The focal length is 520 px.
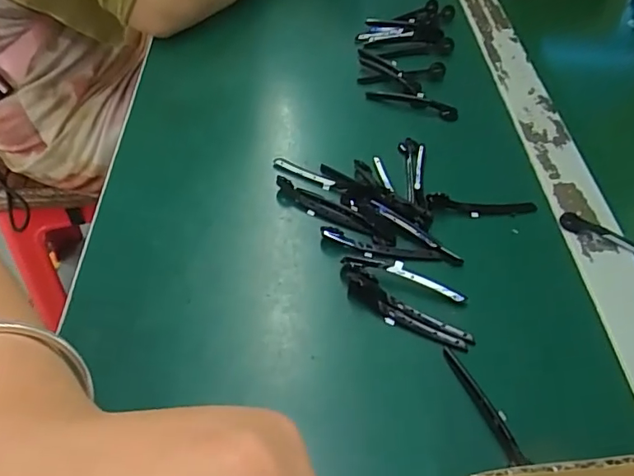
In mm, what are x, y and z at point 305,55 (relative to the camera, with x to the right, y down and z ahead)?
(-10, -167, 475)

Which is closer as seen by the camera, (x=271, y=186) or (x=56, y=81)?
(x=271, y=186)

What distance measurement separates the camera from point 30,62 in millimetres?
624

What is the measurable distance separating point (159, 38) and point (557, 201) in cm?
35.3

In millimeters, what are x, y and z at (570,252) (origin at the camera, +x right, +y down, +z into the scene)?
(160, 9, 327)

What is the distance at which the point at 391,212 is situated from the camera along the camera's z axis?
32.8cm

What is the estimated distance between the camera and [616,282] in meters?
0.327

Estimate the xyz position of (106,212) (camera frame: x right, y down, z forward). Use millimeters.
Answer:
(-136, -17, 336)

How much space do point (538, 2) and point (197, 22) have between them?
16.23 inches

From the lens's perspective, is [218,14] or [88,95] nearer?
[218,14]

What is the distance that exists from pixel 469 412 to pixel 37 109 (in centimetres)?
62.7

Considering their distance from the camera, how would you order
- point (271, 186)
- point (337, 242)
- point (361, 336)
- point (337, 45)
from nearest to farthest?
1. point (361, 336)
2. point (337, 242)
3. point (271, 186)
4. point (337, 45)

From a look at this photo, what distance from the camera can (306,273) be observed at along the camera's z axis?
1.015 ft

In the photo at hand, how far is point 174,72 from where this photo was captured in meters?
0.447

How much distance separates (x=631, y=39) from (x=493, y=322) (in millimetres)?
529

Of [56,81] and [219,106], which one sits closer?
[219,106]

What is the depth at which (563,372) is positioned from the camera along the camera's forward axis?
34.1 centimetres

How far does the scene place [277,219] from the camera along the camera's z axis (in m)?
0.334

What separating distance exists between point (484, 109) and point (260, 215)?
8.14 inches

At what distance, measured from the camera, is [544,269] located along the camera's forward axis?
0.331 meters

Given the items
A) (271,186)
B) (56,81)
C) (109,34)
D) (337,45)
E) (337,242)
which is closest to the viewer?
(337,242)

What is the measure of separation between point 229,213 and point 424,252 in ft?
0.417

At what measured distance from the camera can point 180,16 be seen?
450mm
